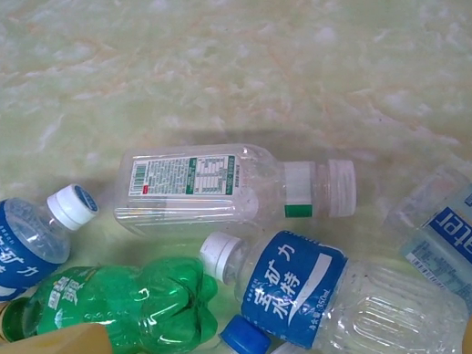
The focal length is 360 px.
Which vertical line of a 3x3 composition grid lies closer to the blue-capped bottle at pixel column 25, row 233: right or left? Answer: left
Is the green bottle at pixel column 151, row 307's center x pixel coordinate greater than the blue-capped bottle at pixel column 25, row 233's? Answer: yes
